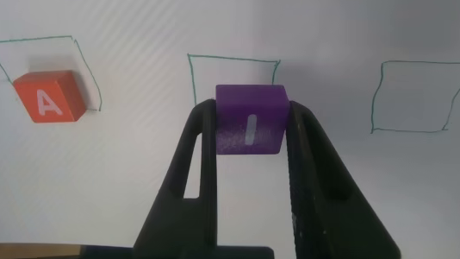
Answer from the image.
Query: Where would you grab the square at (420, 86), its right or left side, to pull it in toward the middle of the image? Format: JSON
Result: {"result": "left"}
Query: When passing the block at (251, 104) over to the square, does the object travel rightward in the photo? Format: JSON
Result: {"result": "yes"}
